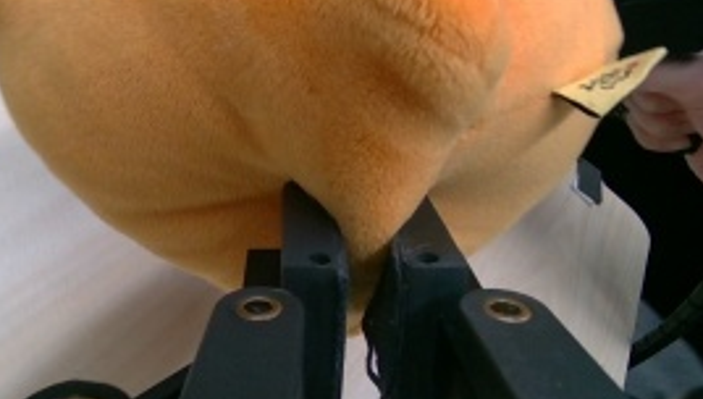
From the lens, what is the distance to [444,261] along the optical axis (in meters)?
0.081

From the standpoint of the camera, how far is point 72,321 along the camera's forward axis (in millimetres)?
191

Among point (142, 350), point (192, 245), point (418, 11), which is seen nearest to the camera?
point (418, 11)

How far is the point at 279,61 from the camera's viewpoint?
0.085m

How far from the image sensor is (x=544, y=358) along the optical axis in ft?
0.211

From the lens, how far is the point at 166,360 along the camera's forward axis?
201 millimetres

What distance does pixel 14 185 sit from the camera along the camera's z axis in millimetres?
210

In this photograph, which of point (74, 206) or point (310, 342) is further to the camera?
point (74, 206)

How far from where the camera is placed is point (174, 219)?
11.1 cm

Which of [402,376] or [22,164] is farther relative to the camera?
[22,164]

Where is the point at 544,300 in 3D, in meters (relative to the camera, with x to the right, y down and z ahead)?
(0.109, 0.058, 0.338)

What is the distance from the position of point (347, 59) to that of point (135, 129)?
3.9 cm

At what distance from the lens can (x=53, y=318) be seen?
0.619 ft

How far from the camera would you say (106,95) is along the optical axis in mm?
91

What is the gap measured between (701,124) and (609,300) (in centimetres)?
12.8

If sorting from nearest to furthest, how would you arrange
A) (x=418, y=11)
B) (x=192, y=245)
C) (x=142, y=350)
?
(x=418, y=11) → (x=192, y=245) → (x=142, y=350)

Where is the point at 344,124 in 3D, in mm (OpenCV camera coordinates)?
(-1, -11, 86)

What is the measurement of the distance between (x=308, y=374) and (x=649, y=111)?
0.949 ft

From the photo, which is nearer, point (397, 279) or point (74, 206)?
point (397, 279)

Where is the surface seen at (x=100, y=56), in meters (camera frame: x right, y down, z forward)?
(-0.041, -0.023, 0.089)

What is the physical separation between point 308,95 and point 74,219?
0.166 metres

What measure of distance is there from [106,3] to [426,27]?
5.1cm

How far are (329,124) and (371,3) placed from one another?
0.019 meters
